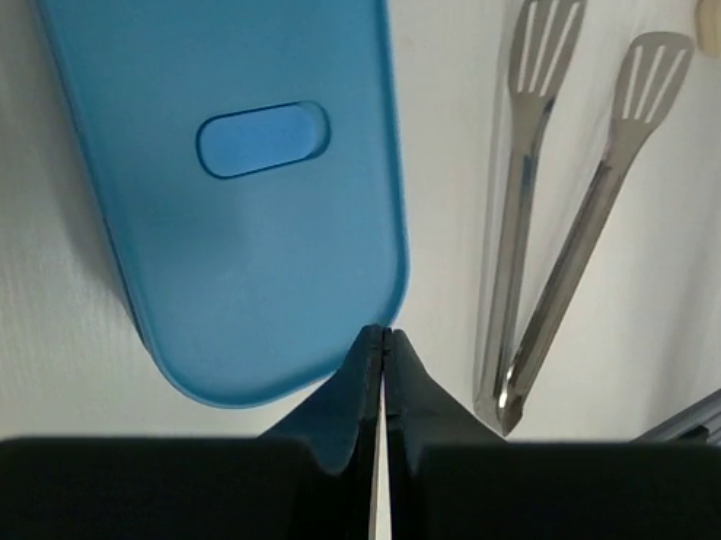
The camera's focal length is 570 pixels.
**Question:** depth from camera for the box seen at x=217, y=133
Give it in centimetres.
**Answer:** 17.8 centimetres

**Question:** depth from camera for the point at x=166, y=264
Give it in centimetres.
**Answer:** 18.2 centimetres

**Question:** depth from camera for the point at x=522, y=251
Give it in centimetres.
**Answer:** 32.7 centimetres

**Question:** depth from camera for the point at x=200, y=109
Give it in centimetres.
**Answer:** 17.3 centimetres

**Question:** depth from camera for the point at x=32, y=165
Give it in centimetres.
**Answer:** 19.7 centimetres

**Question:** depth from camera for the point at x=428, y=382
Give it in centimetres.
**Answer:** 10.5 centimetres

